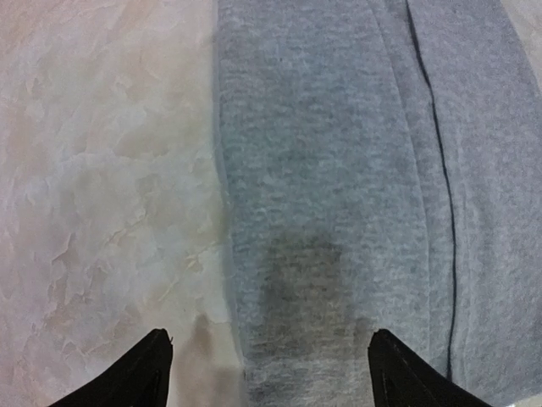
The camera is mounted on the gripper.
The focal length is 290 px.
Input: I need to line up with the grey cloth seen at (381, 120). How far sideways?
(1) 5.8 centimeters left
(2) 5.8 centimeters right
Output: (2) 5.8 centimeters right
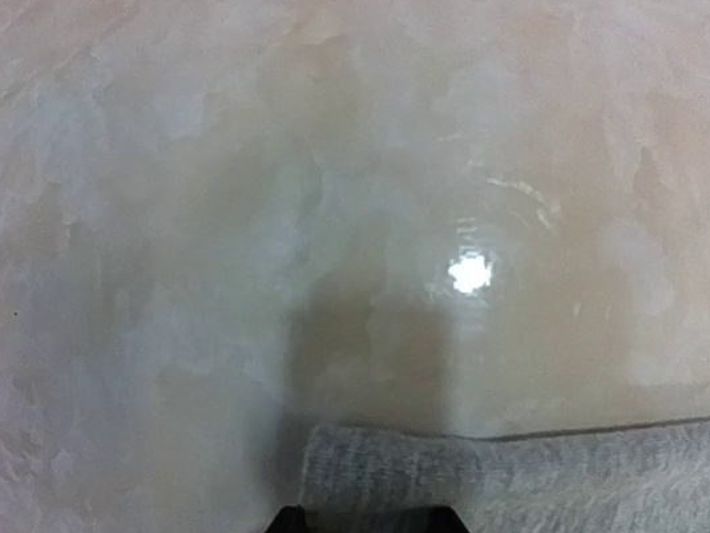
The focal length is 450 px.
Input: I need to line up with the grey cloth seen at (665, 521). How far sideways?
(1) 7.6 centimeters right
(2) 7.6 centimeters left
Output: (1) 7.6 centimeters right
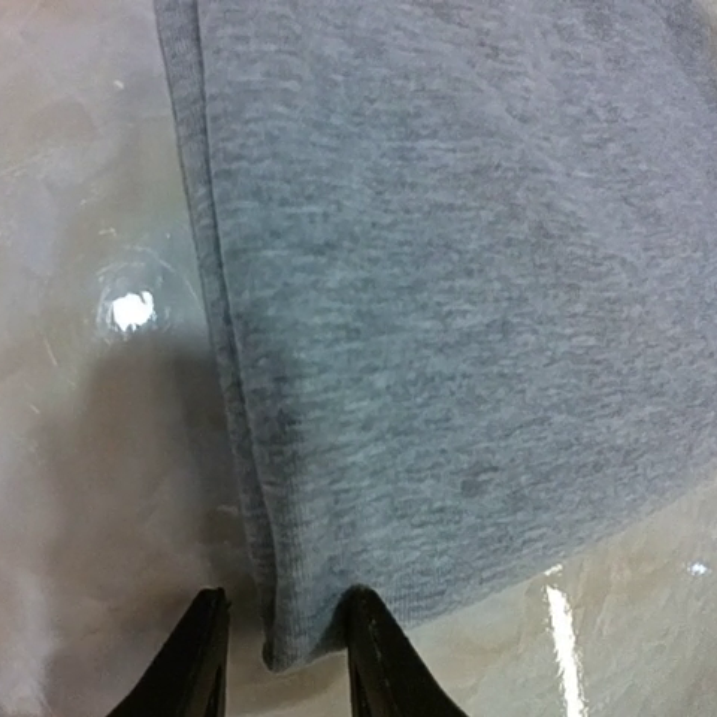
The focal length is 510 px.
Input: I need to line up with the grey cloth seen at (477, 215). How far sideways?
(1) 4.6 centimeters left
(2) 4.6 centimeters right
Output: (2) 4.6 centimeters right
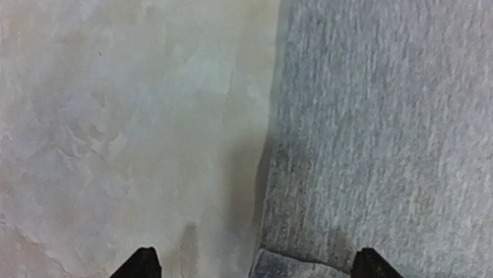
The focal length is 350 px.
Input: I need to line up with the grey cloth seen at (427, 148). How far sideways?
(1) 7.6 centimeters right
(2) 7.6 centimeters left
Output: (1) 7.6 centimeters right
